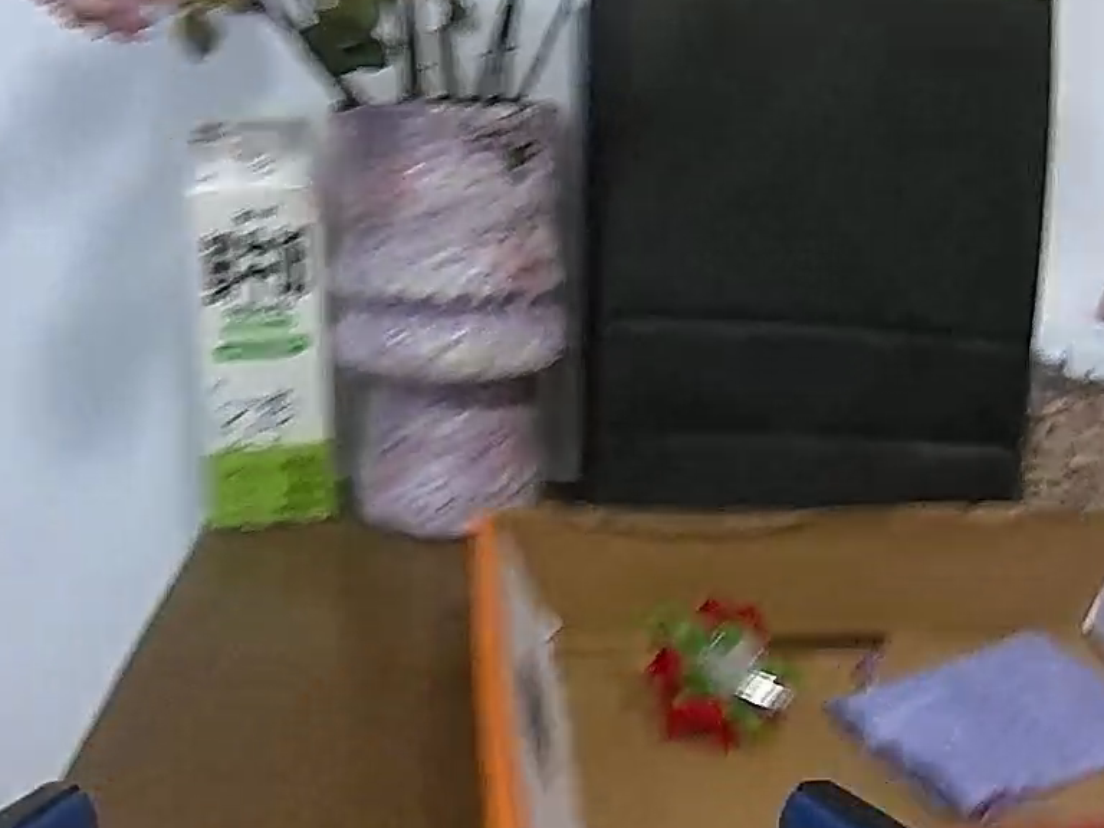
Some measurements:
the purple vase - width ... 12.7 cm
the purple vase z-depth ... 53.0 cm
